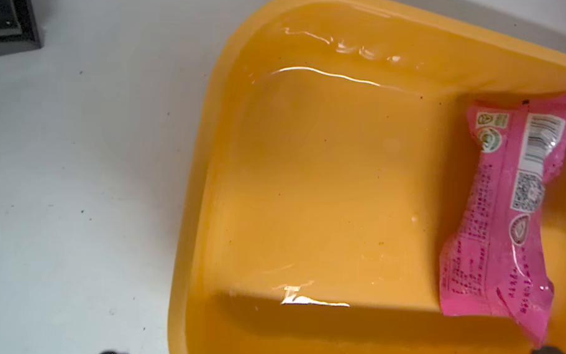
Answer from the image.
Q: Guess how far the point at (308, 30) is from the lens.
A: 17.8 cm
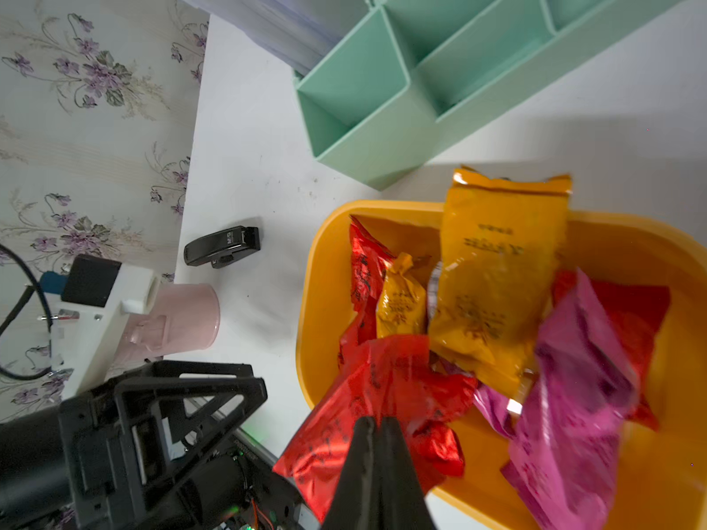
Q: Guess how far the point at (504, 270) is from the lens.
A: 14.1 cm
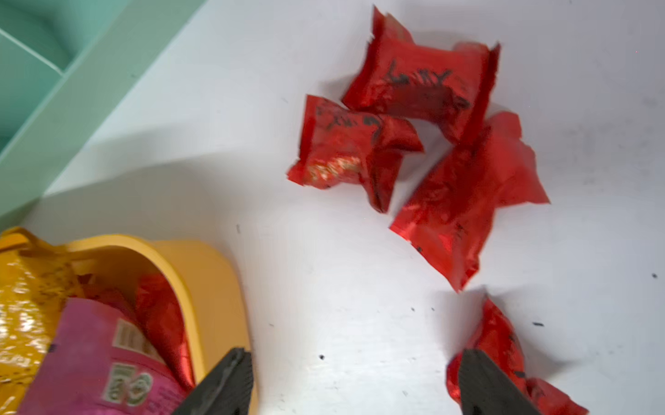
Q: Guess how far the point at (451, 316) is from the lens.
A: 19.5 cm
